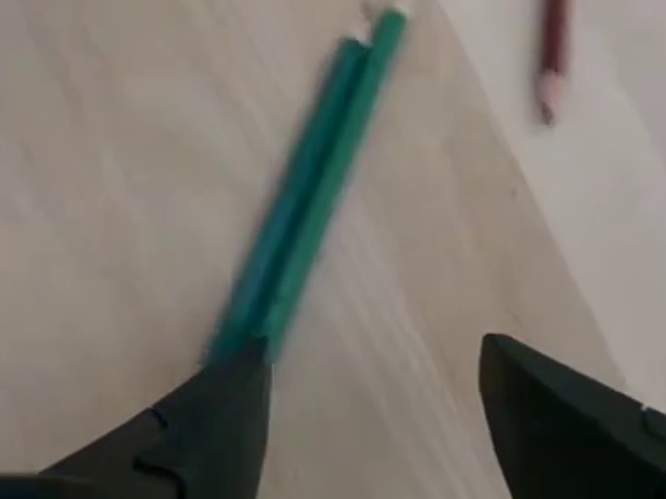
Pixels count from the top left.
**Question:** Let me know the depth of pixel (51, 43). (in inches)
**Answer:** 5.4 in

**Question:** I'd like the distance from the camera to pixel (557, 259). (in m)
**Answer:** 0.159 m

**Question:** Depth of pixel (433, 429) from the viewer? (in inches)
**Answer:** 5.5 in

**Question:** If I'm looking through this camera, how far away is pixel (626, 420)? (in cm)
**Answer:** 7.1 cm

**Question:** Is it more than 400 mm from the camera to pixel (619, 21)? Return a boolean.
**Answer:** false

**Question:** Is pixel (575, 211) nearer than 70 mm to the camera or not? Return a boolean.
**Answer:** false

